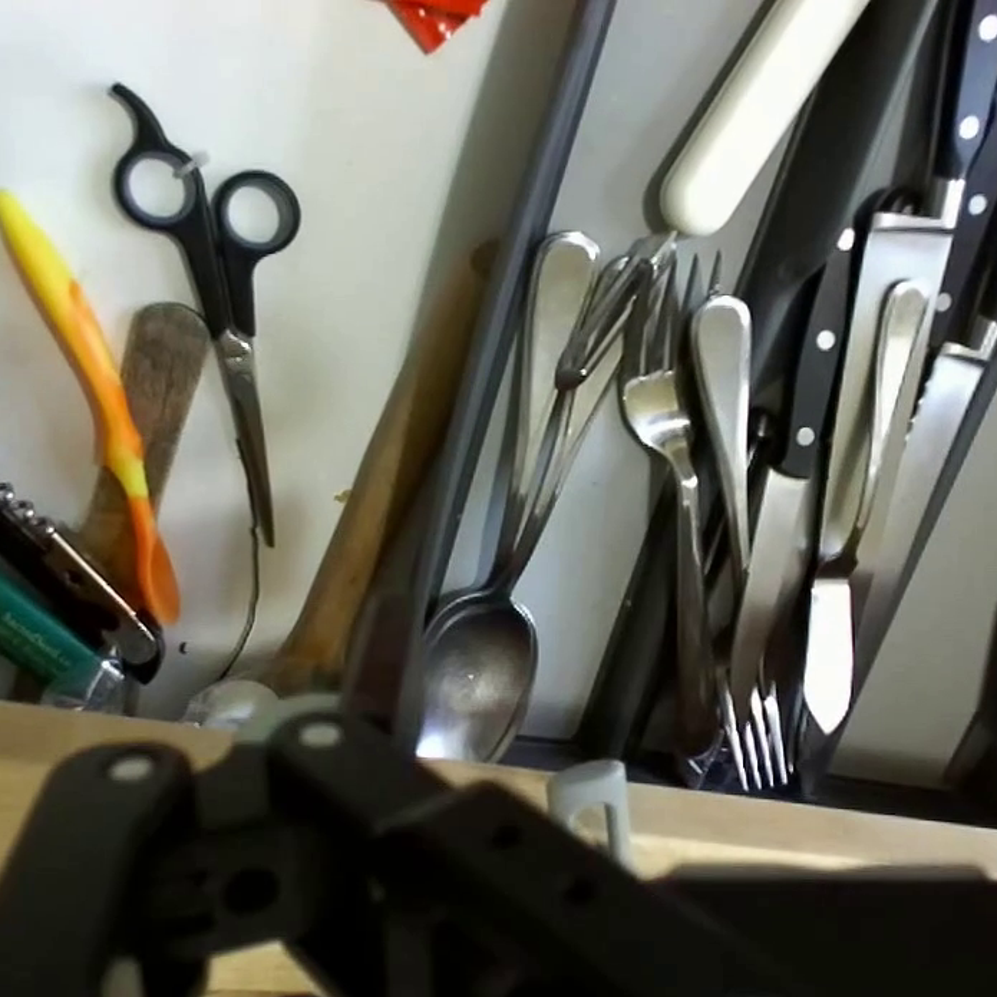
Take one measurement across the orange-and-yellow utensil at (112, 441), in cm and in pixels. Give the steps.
Actual span ≈ 15.9 cm
Edge pixels: (23, 205), (178, 612)
Span in pixels = √((178 − 23)² + (612 − 205)²) = 436 px
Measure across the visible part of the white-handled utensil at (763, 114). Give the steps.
Actual span ≈ 2.9 cm
Edge pixels: (721, 87), (789, 131)
Span in pixels = √((789 − 721)² + (131 − 87)²) = 81 px
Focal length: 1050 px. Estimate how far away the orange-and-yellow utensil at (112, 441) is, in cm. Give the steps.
Distance = focal length × actual span ÷ span in pixels = 1050 × 15.9 ÷ 436 = 38.3 cm
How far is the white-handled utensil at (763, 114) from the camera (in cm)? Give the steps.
Distance = focal length × actual span ÷ span in pixels = 1050 × 2.9 ÷ 81 = 37.6 cm
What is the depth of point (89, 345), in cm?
36.8
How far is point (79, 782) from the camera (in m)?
0.10
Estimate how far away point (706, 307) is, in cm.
39.7
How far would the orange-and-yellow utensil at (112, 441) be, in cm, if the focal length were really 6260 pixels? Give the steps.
Distance = focal length × actual span ÷ span in pixels = 6260 × 15.9 ÷ 436 = 228.3 cm
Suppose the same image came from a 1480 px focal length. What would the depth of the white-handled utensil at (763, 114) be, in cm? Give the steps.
Distance = focal length × actual span ÷ span in pixels = 1480 × 2.9 ÷ 81 = 53.0 cm
